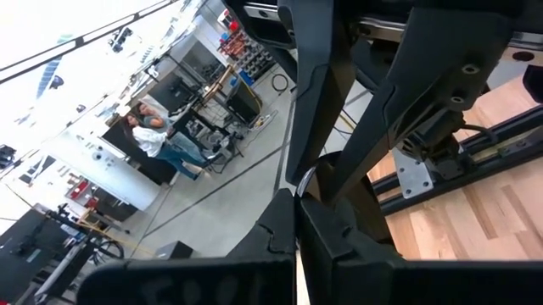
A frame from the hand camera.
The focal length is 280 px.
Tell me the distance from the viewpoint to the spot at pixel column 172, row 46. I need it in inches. Roughly 174.1 inches from the viewpoint.
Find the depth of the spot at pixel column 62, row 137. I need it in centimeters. Roughly 454.5 centimeters from the viewpoint.
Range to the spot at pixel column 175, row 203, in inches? 187.3 inches.
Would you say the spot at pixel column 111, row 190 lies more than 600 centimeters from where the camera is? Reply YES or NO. NO
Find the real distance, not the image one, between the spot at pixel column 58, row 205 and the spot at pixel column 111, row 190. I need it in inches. Somewhere around 31.3 inches.
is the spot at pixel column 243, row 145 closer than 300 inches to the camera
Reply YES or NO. YES
